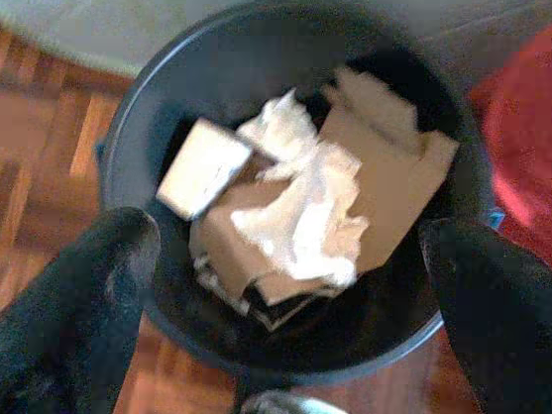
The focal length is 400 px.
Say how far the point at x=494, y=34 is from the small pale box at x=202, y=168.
The direct distance between the point at x=494, y=34 and the small pale box at x=202, y=168 works out to 0.276 m.
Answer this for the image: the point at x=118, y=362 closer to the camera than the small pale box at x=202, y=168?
Yes.
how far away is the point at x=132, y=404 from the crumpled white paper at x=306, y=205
The direct distance between the crumpled white paper at x=306, y=205 and the point at x=132, y=404 works out to 0.383 m.
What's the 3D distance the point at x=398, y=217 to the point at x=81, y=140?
A string stretched from the point at x=398, y=217 to the point at x=81, y=140 would measure 0.457 m.
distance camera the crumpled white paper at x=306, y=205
The crumpled white paper at x=306, y=205 lies at roughly 0.357 m from the camera.
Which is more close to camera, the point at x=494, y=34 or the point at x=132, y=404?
In this photo, of the point at x=494, y=34 and the point at x=132, y=404, the one closer to the camera is the point at x=494, y=34.
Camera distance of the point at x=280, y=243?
Along the camera's viewing axis, the point at x=280, y=243 is 0.342 m out.
